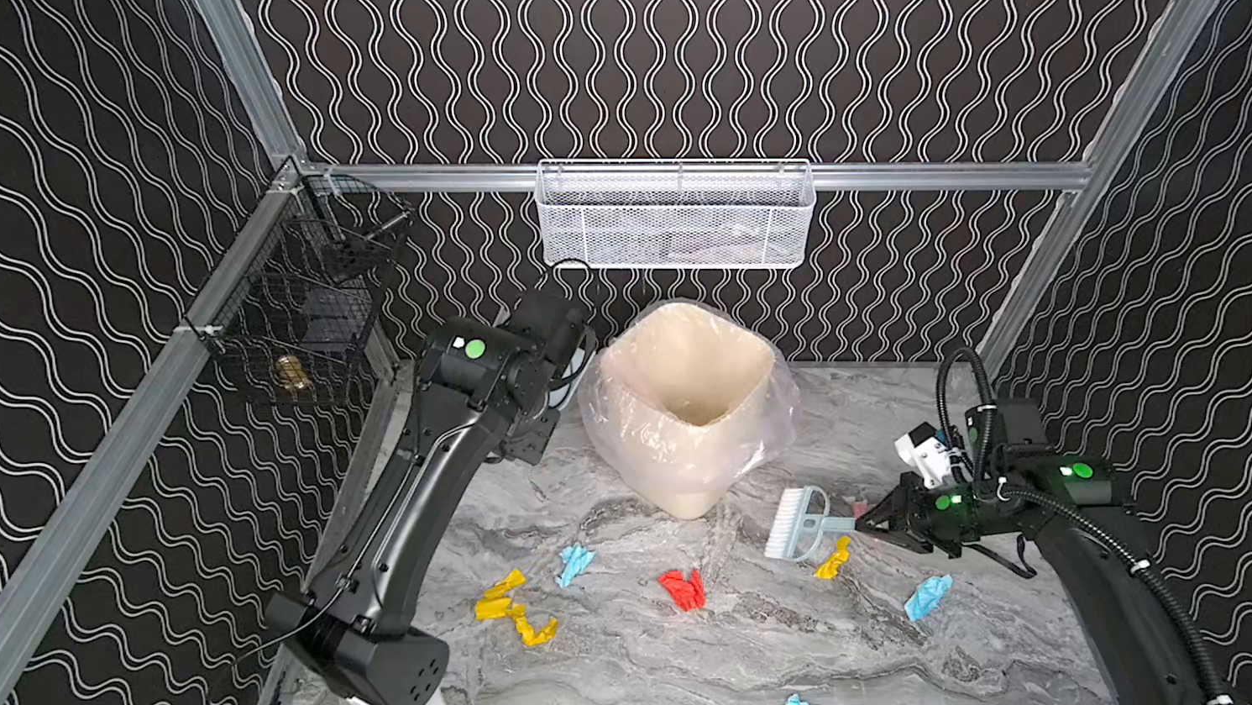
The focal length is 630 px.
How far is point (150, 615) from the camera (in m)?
0.68
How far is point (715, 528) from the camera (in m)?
1.01
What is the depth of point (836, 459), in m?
1.09
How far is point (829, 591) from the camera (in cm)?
93.8
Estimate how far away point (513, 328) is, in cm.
55.1
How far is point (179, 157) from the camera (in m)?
0.72
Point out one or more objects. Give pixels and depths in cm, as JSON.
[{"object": "black wire basket", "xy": [295, 311], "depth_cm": 94.5}, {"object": "aluminium corner frame post", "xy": [227, 13], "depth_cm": 76.9}, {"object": "red paper scrap", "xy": [688, 591], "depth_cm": 91.3}, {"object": "white wire mesh basket", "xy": [709, 215], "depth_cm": 104.1}]
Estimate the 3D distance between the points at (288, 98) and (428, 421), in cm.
70.4
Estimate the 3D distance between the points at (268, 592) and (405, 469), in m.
0.62
